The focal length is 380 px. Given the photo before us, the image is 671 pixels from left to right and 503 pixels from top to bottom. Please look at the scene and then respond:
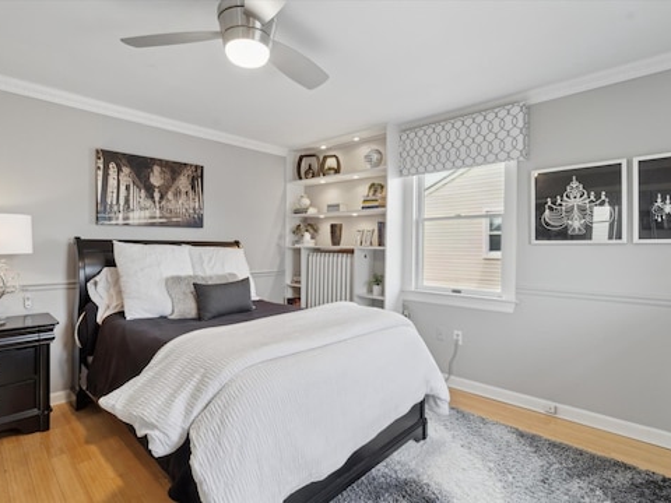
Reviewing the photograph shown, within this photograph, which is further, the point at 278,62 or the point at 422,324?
the point at 422,324

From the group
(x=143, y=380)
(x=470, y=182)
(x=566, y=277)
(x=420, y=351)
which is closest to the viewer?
(x=143, y=380)

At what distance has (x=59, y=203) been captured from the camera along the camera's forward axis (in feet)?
9.27

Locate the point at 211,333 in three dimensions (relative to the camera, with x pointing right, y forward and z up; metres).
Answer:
(-0.65, 1.93, -0.42)

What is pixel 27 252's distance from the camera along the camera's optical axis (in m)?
2.34

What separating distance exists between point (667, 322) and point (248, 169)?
3.69 metres

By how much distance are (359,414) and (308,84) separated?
1.76 metres

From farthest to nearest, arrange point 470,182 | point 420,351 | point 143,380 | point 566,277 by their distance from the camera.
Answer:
point 470,182 > point 566,277 > point 420,351 > point 143,380

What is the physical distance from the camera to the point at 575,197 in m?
2.79

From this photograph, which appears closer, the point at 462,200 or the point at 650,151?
the point at 650,151

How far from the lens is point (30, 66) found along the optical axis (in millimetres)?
2373

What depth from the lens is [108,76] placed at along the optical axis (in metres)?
2.52

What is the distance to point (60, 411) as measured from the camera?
106 inches

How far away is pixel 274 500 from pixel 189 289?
164 cm

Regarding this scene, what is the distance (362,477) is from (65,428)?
79.5 inches

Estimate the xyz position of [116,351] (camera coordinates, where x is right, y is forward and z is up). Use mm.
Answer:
(-1349, 2249, -614)

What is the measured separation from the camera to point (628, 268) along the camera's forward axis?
2.61 meters

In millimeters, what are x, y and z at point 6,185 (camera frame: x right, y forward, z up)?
(-2365, 2579, 477)

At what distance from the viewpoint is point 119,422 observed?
8.33 feet

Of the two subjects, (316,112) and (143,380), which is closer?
(143,380)

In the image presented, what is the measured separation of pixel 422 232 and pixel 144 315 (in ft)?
8.26

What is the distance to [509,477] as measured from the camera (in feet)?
6.86

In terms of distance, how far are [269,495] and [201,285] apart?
1545mm
